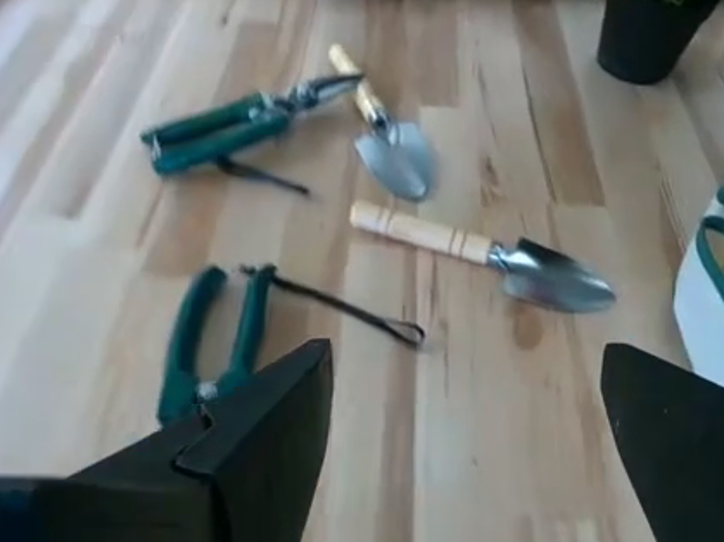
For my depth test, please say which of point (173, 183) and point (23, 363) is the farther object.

Point (173, 183).

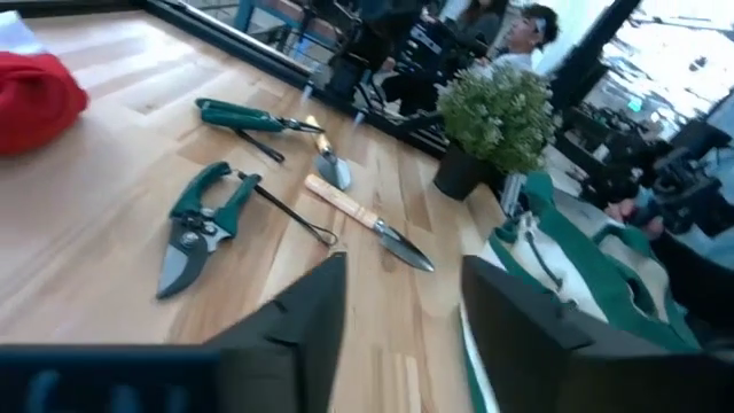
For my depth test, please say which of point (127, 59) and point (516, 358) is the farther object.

Point (127, 59).

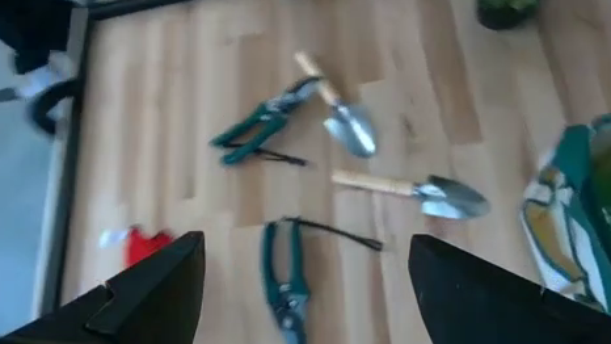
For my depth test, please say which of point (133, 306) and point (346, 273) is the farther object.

Point (346, 273).

